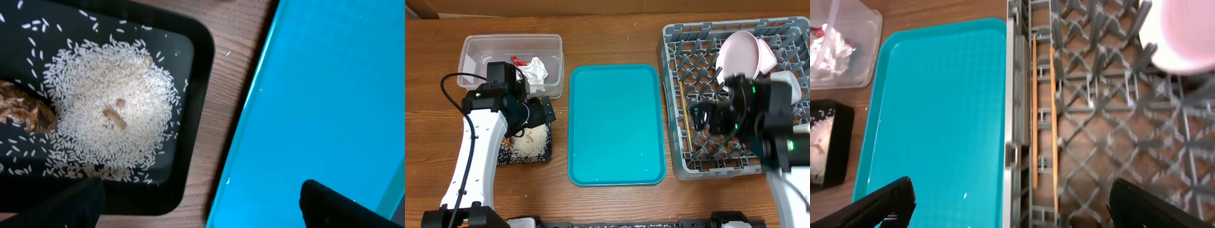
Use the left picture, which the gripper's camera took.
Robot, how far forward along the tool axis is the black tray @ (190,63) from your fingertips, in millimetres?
Something like 140 mm.
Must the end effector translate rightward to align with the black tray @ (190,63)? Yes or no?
no
